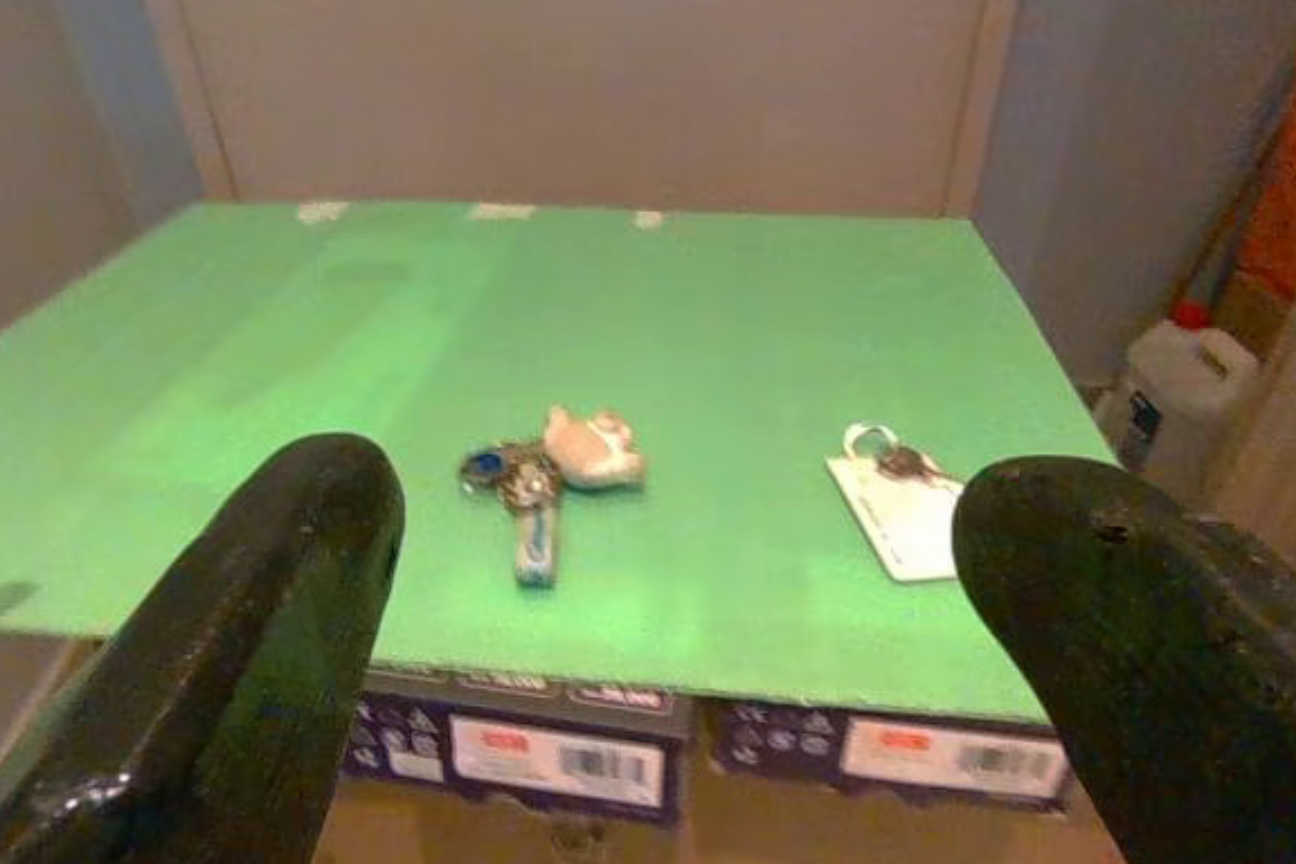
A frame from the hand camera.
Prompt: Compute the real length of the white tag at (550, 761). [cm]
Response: 7.3

